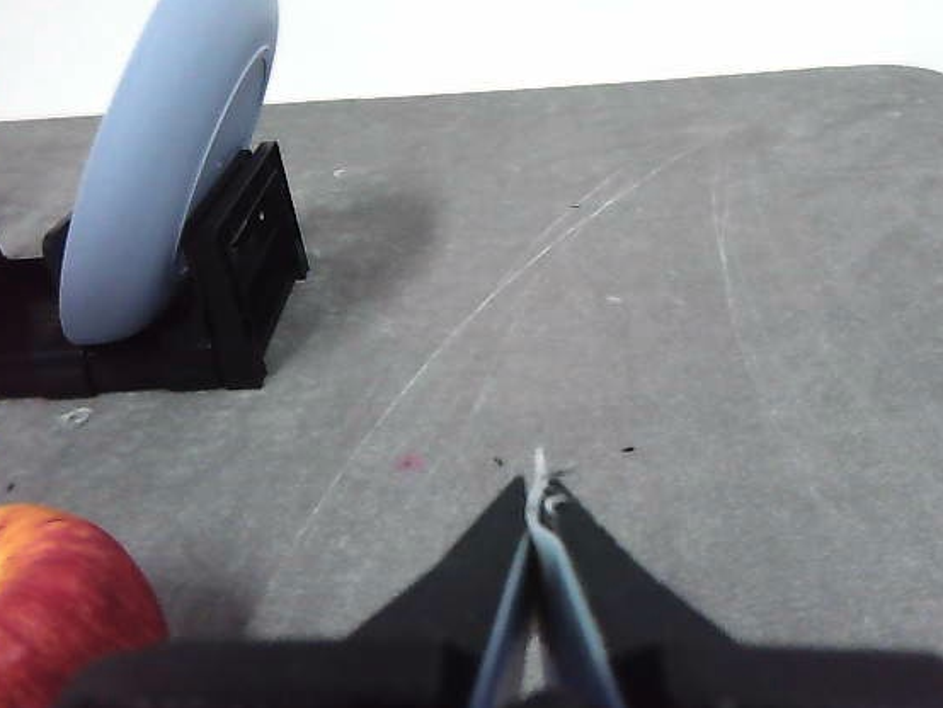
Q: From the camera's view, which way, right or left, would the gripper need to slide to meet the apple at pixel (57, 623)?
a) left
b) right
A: a
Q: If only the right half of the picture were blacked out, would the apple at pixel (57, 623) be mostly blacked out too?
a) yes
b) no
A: b
